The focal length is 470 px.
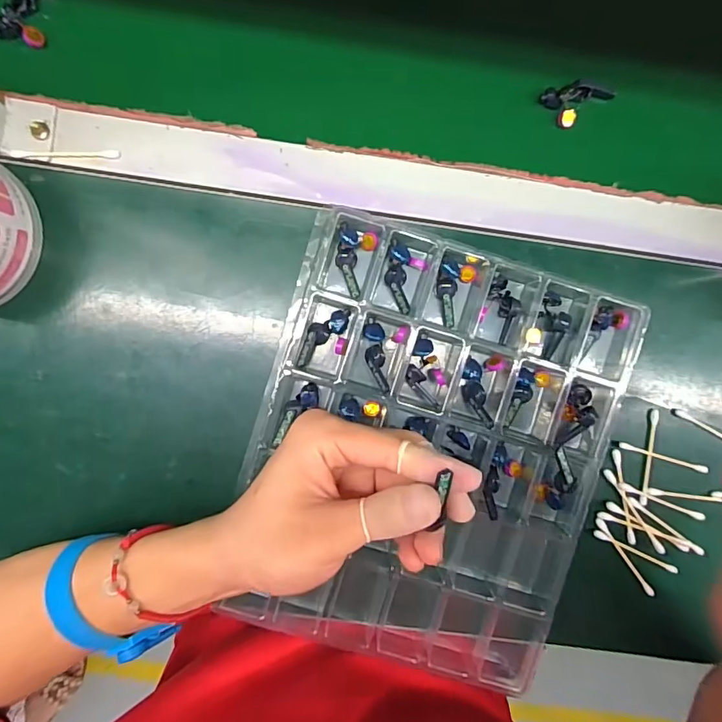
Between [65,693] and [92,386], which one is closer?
[92,386]

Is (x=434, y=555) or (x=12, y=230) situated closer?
(x=434, y=555)

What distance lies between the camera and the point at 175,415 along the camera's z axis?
0.33m

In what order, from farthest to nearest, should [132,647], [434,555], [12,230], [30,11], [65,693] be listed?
[65,693]
[30,11]
[12,230]
[132,647]
[434,555]

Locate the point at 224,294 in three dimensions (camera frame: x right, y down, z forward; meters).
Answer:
(-0.097, -0.047, 0.332)

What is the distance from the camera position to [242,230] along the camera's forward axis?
332 mm

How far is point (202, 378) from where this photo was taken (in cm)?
33.3

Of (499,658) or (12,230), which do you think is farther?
(499,658)

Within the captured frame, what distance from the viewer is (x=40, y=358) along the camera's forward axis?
0.33 meters

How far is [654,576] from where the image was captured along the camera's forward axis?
0.34 m

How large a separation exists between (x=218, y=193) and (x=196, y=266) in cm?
5.5

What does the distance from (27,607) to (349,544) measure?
0.691 feet

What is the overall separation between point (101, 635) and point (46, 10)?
16.71 inches

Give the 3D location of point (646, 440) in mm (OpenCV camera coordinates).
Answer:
(212, 59, 347)

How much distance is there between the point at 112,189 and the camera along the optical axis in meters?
0.33

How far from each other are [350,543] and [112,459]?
0.20 meters

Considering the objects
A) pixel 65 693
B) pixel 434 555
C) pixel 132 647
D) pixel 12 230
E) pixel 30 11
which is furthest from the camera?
pixel 65 693

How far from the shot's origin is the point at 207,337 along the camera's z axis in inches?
13.13

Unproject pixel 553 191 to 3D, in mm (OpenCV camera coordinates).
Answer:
(141, -124, 344)

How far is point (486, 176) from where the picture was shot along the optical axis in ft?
1.11

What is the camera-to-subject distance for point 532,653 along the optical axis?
32.9cm

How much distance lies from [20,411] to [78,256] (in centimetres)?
11.5
